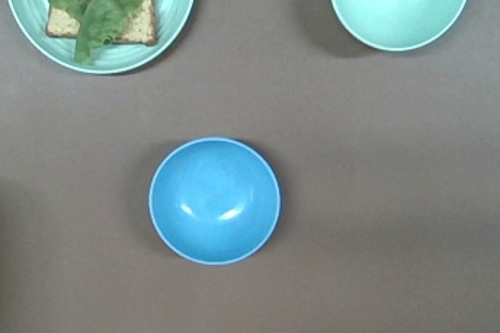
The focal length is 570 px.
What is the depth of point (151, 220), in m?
0.650
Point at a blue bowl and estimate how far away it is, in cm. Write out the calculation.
Location: (214, 198)
Endpoints: (148, 200), (279, 200)
Size in pixels = 279 − 148 = 131 px
Physical size ≈ 14.1 cm
Distance from the camera = focal length × physical size / size in pixels = 570 × 14.1 / 131 = 61.4 cm
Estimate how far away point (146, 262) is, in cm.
65.8
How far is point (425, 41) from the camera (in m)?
0.551
